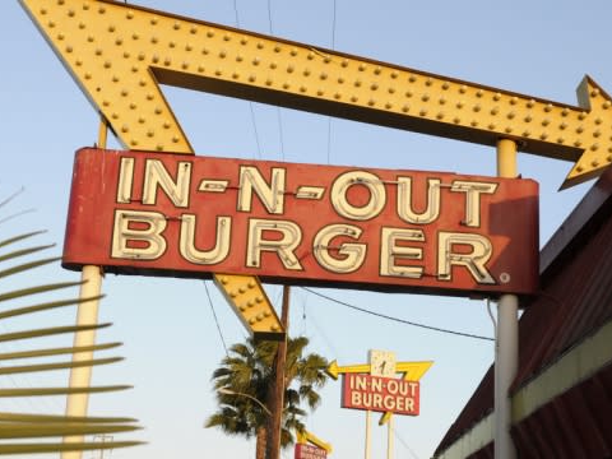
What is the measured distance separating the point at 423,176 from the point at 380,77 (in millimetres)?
1135

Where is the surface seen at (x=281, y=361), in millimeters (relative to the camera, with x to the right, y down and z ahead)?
(-785, 4162, 32585)

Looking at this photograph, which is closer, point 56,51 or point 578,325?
point 578,325

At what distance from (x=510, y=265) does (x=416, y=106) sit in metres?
1.87

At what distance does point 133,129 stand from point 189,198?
0.97 meters

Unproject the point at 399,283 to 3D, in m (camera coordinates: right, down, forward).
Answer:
(0.91, 0.53, 10.08)

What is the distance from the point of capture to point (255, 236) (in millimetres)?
10138

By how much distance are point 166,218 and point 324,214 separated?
1.56m

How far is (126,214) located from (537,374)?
14.1ft

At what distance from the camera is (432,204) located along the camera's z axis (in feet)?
33.8

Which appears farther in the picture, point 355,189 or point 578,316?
point 355,189

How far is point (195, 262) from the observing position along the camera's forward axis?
1003 centimetres

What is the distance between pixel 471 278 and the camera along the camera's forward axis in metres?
10.1

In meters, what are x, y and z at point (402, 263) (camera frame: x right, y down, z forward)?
(0.94, 0.33, 10.12)

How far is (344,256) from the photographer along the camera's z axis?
399 inches

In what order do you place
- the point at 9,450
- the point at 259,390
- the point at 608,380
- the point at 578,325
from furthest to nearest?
the point at 259,390, the point at 578,325, the point at 608,380, the point at 9,450

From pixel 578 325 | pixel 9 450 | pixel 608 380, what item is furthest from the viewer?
pixel 578 325

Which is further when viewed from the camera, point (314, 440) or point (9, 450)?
point (314, 440)

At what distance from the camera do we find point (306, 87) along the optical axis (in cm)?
1048

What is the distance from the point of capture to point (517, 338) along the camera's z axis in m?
9.94

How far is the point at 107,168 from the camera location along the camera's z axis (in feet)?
33.7

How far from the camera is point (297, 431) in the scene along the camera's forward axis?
1475 inches

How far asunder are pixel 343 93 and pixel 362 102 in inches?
8.4
